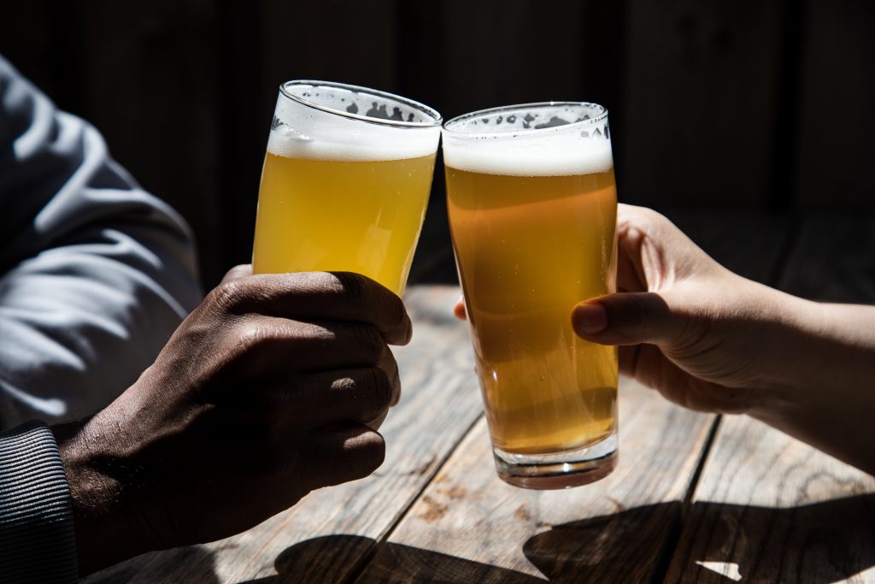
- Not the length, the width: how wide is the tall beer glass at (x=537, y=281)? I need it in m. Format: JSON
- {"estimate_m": 0.059}
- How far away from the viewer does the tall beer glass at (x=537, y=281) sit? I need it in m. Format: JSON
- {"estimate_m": 0.592}
